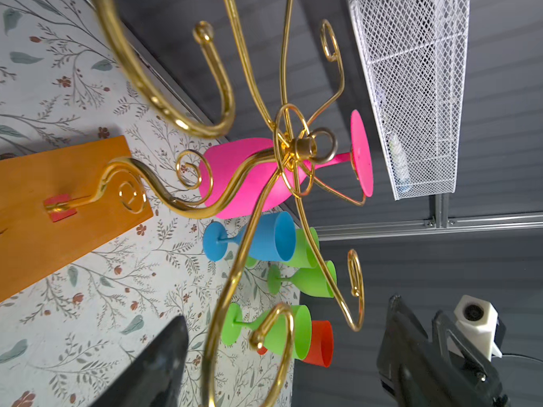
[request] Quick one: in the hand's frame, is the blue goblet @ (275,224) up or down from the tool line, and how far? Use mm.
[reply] For the arm to point straight at the blue goblet @ (275,224), its up/down shift in the end effector's frame is 184 millimeters down.
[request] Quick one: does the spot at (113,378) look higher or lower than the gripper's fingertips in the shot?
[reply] The spot at (113,378) is lower in the shot.
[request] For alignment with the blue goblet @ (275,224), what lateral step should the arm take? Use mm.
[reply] I need to move sideways to line up with the blue goblet @ (275,224), and the move is 19 millimeters left.
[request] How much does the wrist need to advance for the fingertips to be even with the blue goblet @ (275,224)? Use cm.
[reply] The approach-axis offset between the TCP and the blue goblet @ (275,224) is 30.9 centimeters.
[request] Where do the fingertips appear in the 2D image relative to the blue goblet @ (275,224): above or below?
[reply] In the 2D image, the fingertips are below the blue goblet @ (275,224).
